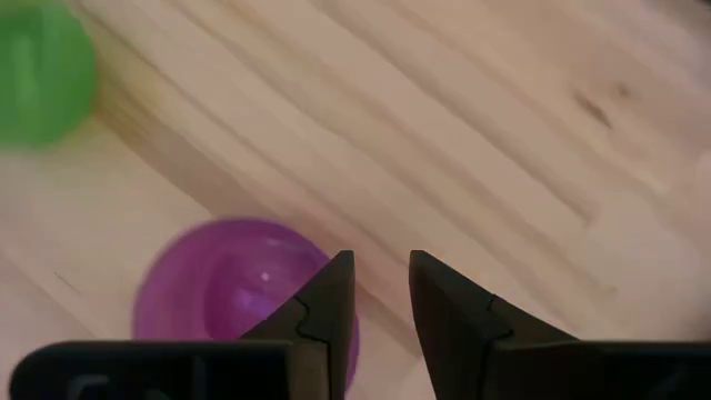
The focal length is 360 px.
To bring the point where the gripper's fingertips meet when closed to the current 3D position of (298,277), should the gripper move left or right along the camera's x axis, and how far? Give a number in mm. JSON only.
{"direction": "left", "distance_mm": 45}

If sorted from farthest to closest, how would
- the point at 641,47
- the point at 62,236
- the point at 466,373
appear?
the point at 62,236 > the point at 641,47 > the point at 466,373

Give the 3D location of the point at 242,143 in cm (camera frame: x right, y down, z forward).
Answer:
(-7.0, -3.7, 22.9)

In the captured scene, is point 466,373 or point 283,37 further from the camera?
point 283,37

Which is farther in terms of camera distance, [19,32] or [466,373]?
[19,32]

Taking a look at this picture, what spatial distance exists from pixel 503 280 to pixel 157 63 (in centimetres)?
26.1

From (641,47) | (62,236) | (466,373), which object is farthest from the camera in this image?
(62,236)

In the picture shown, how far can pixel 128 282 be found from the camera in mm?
235

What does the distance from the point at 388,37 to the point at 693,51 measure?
0.185 metres

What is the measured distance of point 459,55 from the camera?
22.0 cm

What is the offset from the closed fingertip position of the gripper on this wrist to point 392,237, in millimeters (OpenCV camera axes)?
(14, 3, 113)

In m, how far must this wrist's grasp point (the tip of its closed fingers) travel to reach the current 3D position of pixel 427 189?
0.120

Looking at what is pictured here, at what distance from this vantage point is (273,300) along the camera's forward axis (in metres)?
0.227

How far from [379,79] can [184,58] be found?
5.01 inches

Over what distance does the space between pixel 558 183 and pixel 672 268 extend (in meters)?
0.083

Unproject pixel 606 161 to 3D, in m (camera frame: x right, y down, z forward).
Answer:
(0.155, -0.025, 0.218)

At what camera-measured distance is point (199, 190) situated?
231mm

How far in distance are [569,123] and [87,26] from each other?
12.58 inches

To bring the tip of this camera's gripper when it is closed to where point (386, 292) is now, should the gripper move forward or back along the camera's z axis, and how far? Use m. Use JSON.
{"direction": "forward", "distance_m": 0.114}

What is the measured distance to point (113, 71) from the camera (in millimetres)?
236

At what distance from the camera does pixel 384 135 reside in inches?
8.73

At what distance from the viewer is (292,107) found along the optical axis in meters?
0.226

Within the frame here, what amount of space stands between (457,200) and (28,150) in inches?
11.30

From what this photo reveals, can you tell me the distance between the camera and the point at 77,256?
0.238m

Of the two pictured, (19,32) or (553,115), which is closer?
(553,115)

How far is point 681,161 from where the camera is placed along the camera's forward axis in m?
0.215

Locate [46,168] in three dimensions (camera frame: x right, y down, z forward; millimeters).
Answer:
(-207, -23, 240)
